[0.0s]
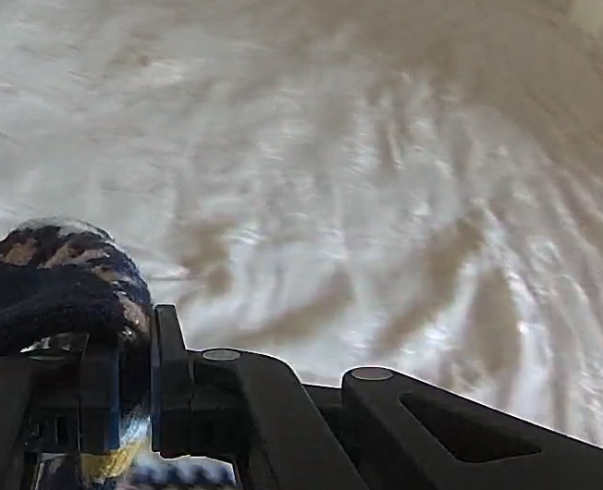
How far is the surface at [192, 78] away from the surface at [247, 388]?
75.0 centimeters.
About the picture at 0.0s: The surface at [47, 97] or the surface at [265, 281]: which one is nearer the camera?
The surface at [265, 281].
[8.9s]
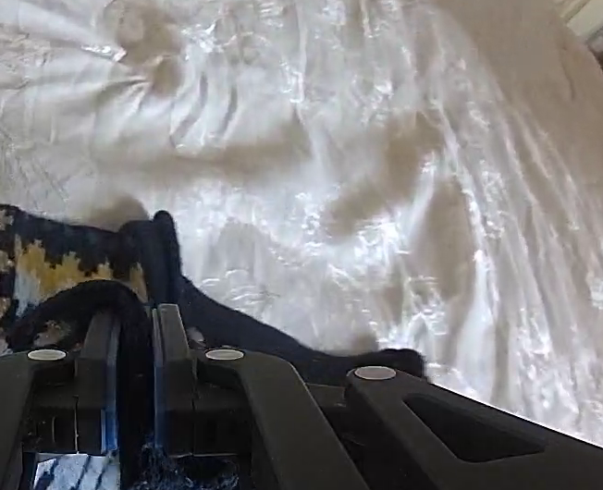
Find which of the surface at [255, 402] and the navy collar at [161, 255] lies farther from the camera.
The navy collar at [161, 255].
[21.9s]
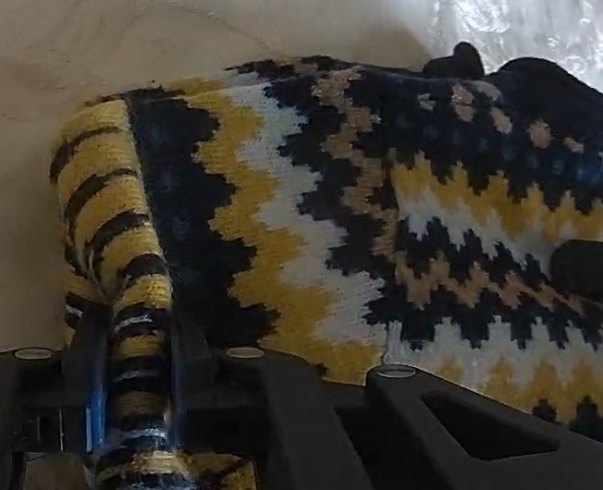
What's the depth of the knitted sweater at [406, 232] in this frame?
19.2 centimeters.
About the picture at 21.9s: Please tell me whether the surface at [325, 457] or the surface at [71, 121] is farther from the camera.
The surface at [71, 121].
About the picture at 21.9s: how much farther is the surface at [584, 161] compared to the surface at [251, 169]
7.4 centimeters.
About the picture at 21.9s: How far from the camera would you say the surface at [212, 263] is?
16.0 centimeters.
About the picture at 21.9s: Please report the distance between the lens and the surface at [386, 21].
25.3 centimeters.
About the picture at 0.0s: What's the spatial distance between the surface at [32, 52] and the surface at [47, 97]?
9.5 centimeters.
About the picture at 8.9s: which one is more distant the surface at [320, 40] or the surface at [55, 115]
The surface at [320, 40].
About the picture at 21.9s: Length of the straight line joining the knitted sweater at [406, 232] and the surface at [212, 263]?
6.0 centimeters.
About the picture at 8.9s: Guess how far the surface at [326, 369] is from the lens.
35.8 centimeters.
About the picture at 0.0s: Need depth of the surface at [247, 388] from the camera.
9.5 centimeters.
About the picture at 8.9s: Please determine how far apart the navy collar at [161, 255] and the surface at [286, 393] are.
21.3 centimeters.
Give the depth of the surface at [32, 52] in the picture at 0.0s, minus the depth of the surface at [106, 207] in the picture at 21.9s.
57.1 centimeters.
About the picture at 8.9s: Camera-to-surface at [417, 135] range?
61.2 centimeters.
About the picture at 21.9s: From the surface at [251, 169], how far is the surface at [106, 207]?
4.5 centimeters.
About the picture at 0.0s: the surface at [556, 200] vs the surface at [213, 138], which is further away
The surface at [556, 200].
